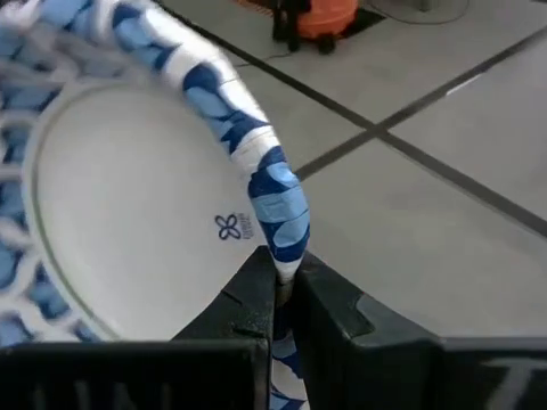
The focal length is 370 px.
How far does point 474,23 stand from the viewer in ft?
7.958

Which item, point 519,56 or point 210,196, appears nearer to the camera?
point 210,196

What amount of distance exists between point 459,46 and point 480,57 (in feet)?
0.556

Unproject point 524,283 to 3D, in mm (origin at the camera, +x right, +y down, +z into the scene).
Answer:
(819, 255, 1237)

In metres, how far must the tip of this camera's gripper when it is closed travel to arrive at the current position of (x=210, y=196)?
0.040

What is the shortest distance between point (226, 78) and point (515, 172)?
1.789 meters

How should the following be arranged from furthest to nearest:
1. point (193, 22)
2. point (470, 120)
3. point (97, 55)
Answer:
point (193, 22) → point (470, 120) → point (97, 55)

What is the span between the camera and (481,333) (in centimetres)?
114.2

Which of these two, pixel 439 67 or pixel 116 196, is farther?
pixel 439 67

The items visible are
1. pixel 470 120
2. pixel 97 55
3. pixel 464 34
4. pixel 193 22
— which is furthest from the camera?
pixel 193 22

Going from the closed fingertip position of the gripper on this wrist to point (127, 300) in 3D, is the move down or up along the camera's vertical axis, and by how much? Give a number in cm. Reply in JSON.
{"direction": "down", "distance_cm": 2.1}

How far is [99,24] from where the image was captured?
0.094 metres

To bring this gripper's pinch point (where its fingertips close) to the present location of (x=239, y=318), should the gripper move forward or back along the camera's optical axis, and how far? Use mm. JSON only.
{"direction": "back", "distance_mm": 45}

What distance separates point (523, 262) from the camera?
1288 millimetres

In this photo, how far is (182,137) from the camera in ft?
0.413

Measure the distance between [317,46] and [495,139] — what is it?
1295mm

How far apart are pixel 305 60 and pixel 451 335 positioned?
5.980ft

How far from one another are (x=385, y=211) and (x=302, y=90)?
0.991m

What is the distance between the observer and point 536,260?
4.222 ft

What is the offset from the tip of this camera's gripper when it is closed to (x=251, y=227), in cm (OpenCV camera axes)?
(-1.3, -1.1, 1.5)

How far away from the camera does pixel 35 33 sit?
0.347ft

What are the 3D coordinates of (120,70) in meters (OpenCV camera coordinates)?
(-0.050, -0.044, 0.117)

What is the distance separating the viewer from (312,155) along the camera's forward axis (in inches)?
69.42

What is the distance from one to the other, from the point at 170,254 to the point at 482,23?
2.908m

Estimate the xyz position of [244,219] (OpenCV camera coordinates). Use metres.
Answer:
(-0.010, 0.005, 0.125)

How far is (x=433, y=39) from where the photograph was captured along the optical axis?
2.357m

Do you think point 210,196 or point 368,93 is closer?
point 210,196
